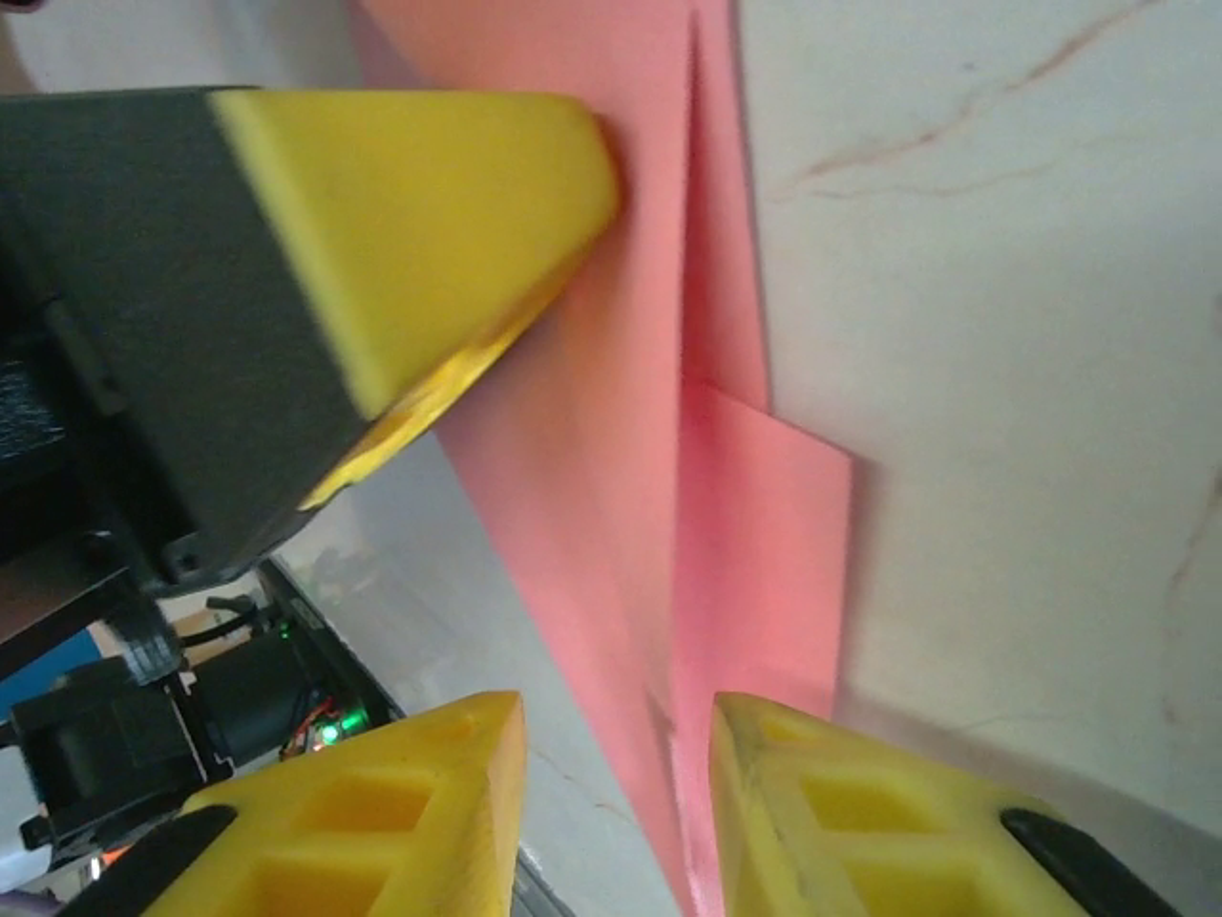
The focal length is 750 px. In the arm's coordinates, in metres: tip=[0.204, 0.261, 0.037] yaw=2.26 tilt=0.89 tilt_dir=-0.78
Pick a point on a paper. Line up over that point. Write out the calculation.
Paper: at (669, 524)
Spot straight below the gripper: (756, 634)
Error right in the image ≈ -0.019 m
Error up in the image ≈ 0.009 m
Image right, in the arm's axes = (cos(yaw), sin(yaw)) = (cos(2.26), sin(2.26)) = (-0.636, 0.772)
Image up, in the arm's axes = (-sin(yaw), cos(yaw)) = (-0.772, -0.636)
Move = error right · image right + error up · image up = -0.019 · (-0.636, 0.772) + 0.009 · (-0.772, -0.636) = (0.005, -0.020) m
Target = tip + move = (0.204, 0.261) + (0.005, -0.020) = (0.209, 0.241) m
Distance to move = √(0.005² + (-0.020)²) = 0.021 m
Lined up to begin with (within 0.02 m)? 0.021 ≥ 0.02, so no
